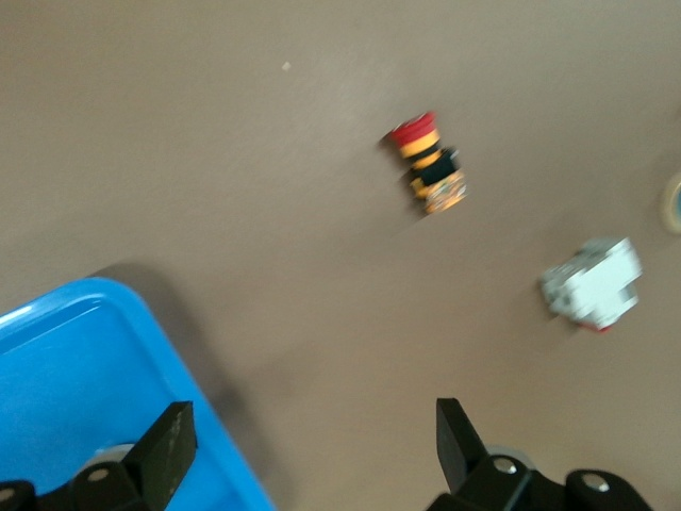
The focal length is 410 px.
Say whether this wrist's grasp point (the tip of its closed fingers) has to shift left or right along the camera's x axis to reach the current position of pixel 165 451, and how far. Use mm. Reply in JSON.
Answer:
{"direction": "left", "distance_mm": 43}

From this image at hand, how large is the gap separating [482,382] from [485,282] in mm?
100

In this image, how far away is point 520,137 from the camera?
38.8 centimetres

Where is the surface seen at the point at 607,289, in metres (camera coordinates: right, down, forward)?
(0.252, 0.030, 0.389)

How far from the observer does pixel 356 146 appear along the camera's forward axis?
347 millimetres

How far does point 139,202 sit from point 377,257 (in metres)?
0.195

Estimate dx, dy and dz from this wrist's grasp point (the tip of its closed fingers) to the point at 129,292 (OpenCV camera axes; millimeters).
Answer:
(-137, -36, 119)

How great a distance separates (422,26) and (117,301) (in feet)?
1.076

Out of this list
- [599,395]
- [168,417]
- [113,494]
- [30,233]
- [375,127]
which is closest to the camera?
[113,494]

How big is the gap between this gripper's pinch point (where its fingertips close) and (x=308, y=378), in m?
0.200

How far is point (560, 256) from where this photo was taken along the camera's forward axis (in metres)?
0.414

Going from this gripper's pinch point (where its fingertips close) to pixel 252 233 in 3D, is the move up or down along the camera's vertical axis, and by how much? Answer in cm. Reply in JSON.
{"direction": "up", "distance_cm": 7.9}

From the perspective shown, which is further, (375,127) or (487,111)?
(487,111)

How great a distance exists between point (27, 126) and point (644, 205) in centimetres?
56.5

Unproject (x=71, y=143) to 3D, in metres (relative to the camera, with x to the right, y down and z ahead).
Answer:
(-0.194, -0.082, 0.292)

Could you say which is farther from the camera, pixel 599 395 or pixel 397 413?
pixel 599 395

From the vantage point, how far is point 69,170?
0.961 ft

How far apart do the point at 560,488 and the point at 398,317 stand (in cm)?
27.2

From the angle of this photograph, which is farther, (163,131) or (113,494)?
(163,131)

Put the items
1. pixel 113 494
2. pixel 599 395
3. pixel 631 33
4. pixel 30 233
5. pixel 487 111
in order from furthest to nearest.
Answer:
pixel 599 395 > pixel 631 33 > pixel 487 111 > pixel 30 233 > pixel 113 494

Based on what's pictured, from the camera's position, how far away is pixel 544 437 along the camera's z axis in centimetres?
43.3

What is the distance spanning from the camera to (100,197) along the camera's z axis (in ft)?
0.984

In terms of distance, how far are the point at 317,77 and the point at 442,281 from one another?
208 mm

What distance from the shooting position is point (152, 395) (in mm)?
322

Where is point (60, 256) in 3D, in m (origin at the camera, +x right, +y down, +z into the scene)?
(-0.206, -0.001, 0.297)

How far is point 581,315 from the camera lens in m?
0.386

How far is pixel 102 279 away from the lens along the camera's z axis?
0.909ft
